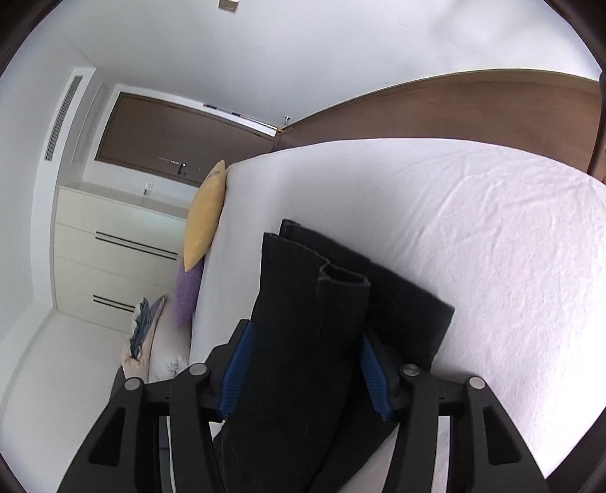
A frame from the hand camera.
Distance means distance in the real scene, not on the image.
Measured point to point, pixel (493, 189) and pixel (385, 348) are 8 cm apart.
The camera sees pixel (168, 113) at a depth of 249 cm.
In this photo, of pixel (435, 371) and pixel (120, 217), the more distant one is pixel (120, 217).
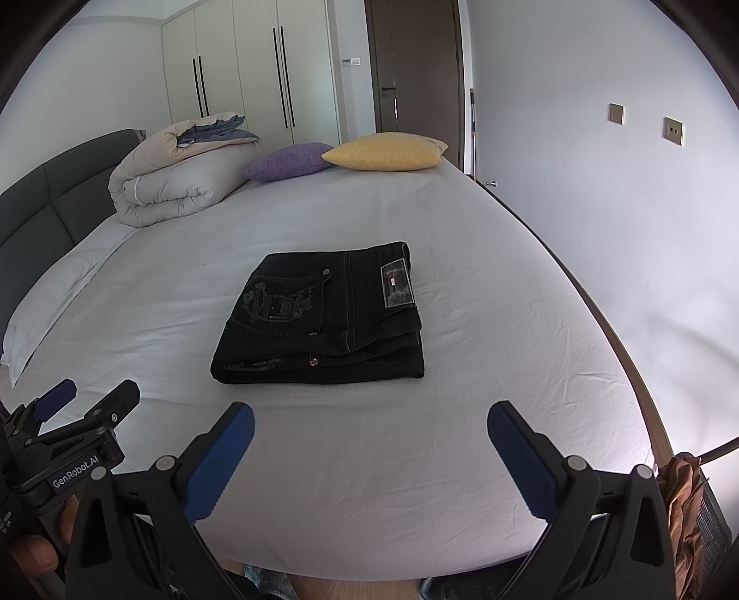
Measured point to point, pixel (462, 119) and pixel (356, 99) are 118 cm apart.
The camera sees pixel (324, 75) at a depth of 211 cm.
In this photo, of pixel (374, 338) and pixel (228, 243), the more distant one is pixel (228, 243).
